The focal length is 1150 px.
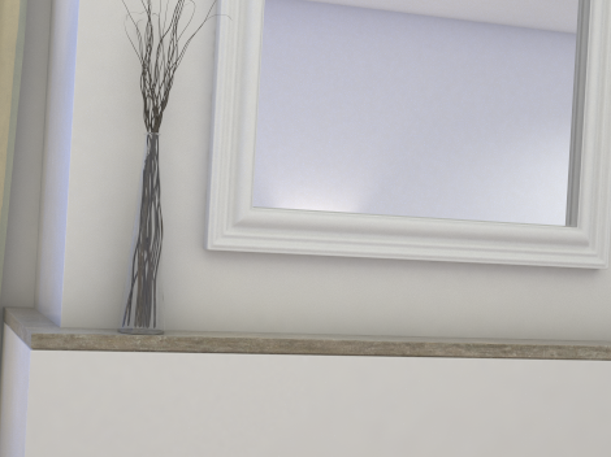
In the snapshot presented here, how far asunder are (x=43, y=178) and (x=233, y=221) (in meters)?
0.48

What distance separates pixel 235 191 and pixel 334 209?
8.0 inches

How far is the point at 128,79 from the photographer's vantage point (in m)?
2.02

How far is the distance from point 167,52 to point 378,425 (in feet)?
2.54

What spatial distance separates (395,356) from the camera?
83.1 inches

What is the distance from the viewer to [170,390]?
1.96 m

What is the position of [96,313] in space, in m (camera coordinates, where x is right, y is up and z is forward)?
(-0.37, -0.15, 2.01)

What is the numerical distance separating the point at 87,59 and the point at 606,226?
108 cm

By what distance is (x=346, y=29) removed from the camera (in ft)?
7.07

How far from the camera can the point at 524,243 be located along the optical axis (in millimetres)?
2279

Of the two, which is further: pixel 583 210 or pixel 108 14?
pixel 583 210

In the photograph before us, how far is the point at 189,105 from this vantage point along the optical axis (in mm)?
2064

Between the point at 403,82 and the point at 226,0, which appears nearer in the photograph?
the point at 226,0

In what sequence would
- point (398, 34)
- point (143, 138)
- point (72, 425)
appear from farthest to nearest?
point (398, 34)
point (143, 138)
point (72, 425)

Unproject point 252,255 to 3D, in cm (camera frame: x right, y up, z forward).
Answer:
(-10, -5, 211)

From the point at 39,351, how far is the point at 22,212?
54cm

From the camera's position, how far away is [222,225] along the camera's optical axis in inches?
81.1

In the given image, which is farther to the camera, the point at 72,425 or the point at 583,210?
the point at 583,210

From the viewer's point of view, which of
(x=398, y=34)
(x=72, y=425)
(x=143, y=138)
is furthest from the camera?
(x=398, y=34)

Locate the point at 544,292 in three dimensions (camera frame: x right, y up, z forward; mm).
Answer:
(478, -129, 2325)

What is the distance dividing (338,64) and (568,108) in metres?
0.50

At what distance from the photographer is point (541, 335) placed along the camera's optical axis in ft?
7.63

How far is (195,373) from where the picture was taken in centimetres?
198
